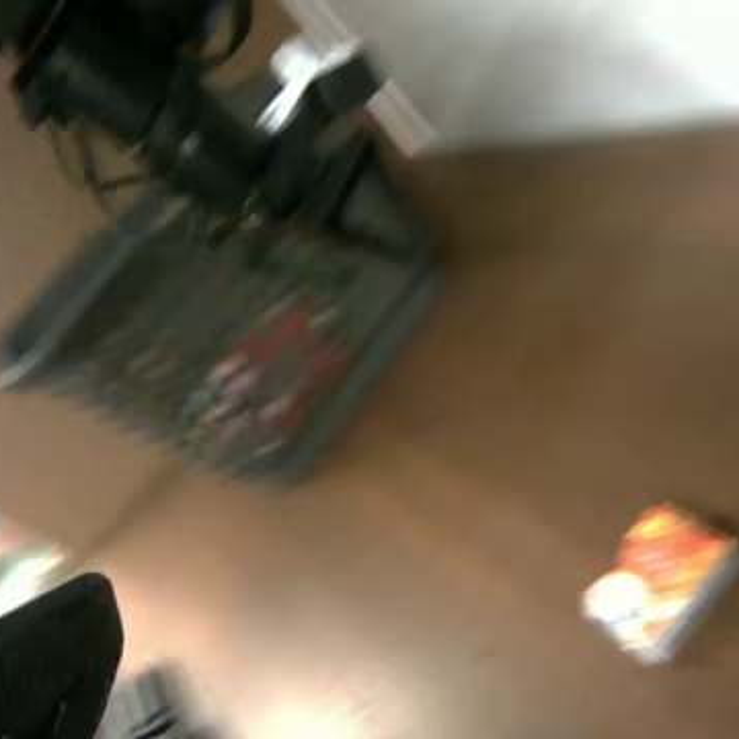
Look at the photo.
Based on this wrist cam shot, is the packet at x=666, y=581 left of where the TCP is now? nope
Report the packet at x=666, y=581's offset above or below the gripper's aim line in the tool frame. The gripper should go 18.6 centimetres down.
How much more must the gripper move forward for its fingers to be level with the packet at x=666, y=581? It's 21.0 centimetres.
